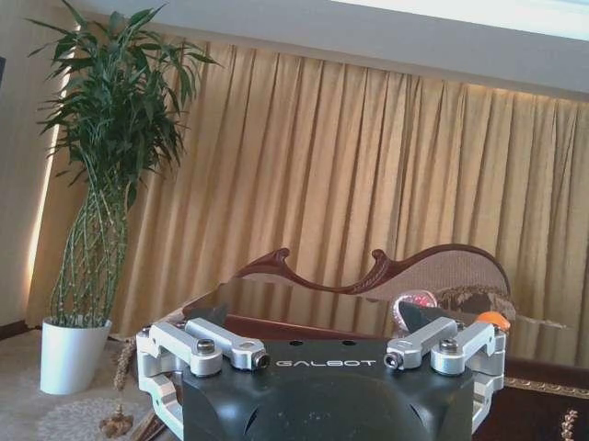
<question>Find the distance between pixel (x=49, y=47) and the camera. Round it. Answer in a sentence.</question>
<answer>In camera coordinates, pixel (x=49, y=47) has a depth of 2.4 m.</answer>
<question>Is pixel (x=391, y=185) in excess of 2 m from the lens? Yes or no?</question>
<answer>Yes</answer>
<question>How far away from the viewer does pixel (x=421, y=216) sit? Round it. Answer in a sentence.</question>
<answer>In this image, the depth of pixel (x=421, y=216) is roughly 2.8 m.</answer>
